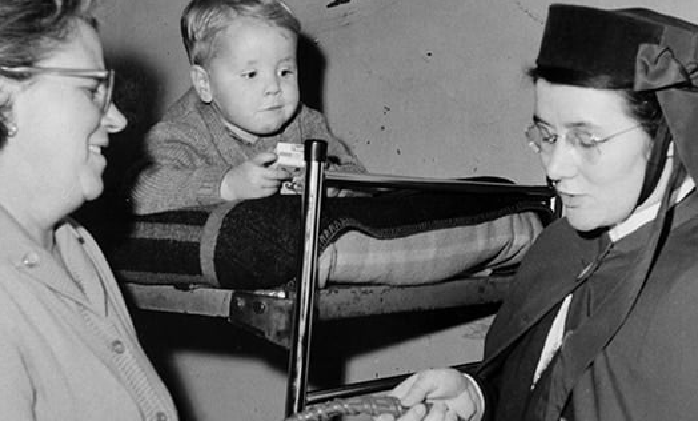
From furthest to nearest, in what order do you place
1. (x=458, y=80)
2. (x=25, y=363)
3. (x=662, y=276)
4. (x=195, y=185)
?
(x=458, y=80)
(x=195, y=185)
(x=662, y=276)
(x=25, y=363)

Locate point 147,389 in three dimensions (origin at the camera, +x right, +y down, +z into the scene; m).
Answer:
(-0.26, 0.23, 1.37)

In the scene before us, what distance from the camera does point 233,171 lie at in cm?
199

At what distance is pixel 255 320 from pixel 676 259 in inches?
25.9

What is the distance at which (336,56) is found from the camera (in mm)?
2701

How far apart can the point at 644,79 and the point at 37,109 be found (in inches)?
30.3

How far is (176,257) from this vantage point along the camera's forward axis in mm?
1794

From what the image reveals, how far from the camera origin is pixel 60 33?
1.32 metres

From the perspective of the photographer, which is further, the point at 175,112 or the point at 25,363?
the point at 175,112

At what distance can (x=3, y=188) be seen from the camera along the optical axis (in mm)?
1330

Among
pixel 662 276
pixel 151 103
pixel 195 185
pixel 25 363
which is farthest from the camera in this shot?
pixel 151 103

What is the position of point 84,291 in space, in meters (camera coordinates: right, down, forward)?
(-0.35, 0.11, 1.41)

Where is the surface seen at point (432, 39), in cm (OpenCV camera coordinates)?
(20, -40, 255)

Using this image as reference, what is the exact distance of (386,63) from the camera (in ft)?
8.61

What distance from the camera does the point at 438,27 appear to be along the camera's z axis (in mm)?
2536

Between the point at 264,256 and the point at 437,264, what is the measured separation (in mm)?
352

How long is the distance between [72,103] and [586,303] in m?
0.80

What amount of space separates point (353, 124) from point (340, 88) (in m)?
0.10

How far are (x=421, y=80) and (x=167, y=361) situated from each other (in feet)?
3.75

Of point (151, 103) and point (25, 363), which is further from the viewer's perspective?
point (151, 103)

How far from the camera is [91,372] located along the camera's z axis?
1284 mm

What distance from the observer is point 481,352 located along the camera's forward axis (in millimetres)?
2592

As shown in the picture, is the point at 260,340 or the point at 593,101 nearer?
the point at 593,101
